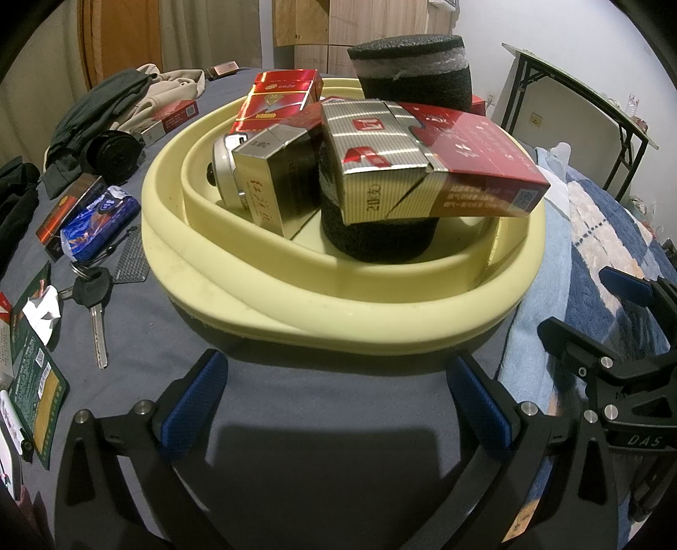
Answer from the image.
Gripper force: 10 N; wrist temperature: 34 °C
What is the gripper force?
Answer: 10 N
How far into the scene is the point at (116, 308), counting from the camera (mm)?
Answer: 115 millimeters
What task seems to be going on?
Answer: Sorting items into a basin
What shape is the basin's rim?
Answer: Oval
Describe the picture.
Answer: A gripper faces a pale yellow basin holding red and gold boxes and dark cylindrical objects, on a grey cloth with keys, packets and clothing nearby.
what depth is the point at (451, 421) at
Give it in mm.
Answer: 92 millimeters
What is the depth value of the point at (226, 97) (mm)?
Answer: 284 millimeters
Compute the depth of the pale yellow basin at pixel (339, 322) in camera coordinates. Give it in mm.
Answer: 76 millimeters
